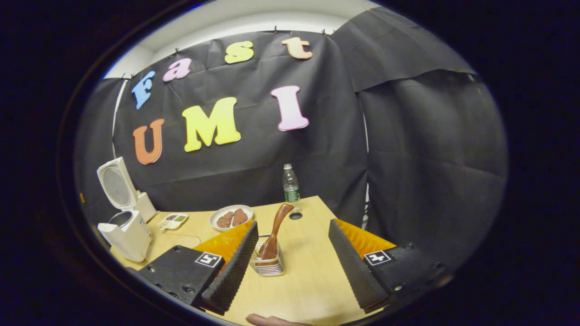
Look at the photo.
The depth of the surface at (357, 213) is 94.3 cm.
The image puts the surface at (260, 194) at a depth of 80.8 cm.
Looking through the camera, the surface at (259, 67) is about 69.8 cm away.
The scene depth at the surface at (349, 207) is 92.1 cm.
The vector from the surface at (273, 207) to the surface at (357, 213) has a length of 66.4 cm.
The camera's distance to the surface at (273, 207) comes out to 67.9 cm.
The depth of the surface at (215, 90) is 68.4 cm.
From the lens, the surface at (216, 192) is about 76.2 cm away.
